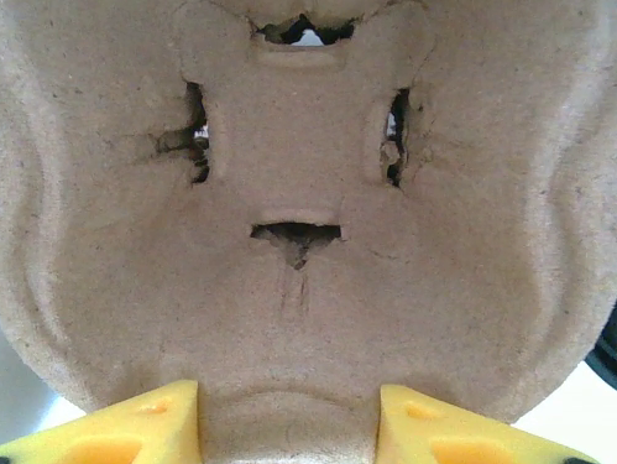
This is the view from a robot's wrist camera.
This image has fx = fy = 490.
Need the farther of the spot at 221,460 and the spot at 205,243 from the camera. the spot at 205,243
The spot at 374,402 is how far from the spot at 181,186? about 6.0cm
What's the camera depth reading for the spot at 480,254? about 8.9cm
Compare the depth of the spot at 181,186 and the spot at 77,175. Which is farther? the spot at 181,186
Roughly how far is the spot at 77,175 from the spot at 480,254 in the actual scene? about 7.2cm
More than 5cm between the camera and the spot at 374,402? yes
